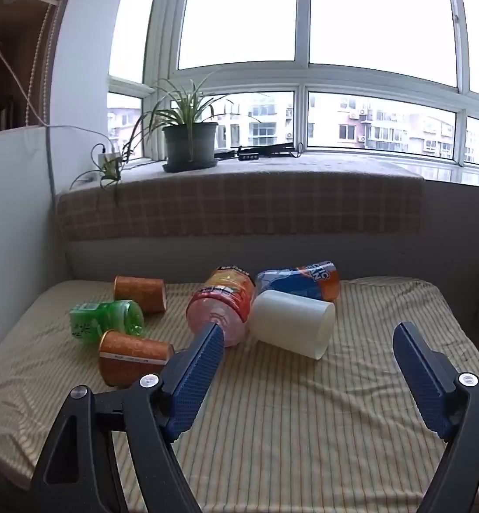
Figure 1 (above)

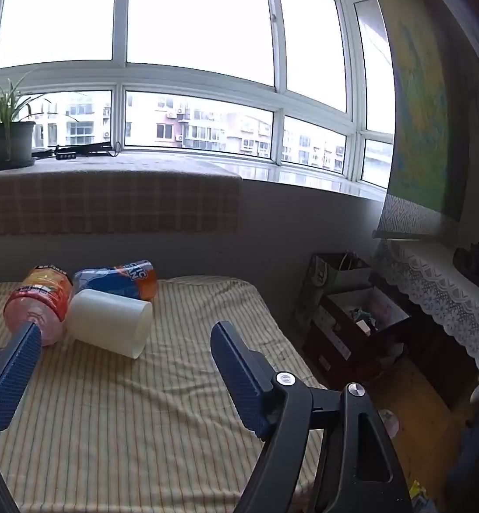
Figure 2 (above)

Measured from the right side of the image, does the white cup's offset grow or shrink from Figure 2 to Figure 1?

shrink

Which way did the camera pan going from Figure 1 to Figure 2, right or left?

right

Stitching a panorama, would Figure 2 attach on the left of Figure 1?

no

